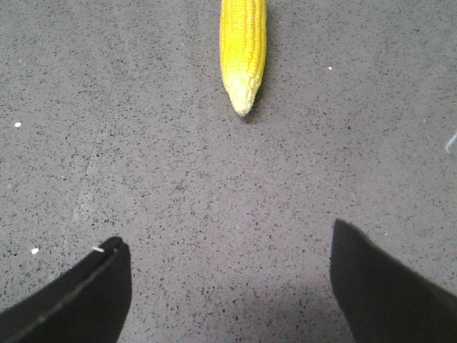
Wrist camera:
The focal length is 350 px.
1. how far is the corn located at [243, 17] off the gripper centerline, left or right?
1.2cm right
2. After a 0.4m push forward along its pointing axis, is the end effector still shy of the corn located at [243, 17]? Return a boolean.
false
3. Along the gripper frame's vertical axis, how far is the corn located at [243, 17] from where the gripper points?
8.3cm up
